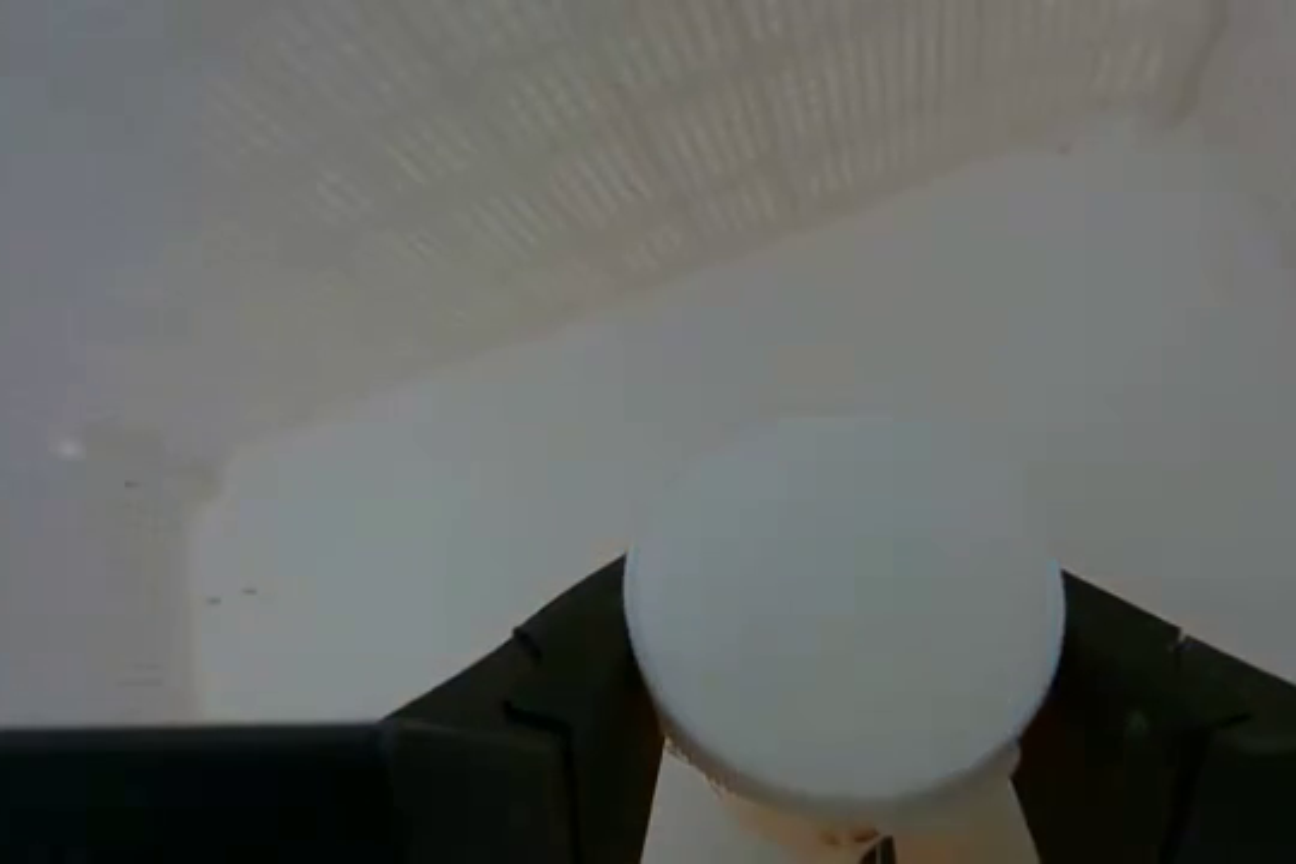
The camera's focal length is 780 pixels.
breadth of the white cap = 4 cm
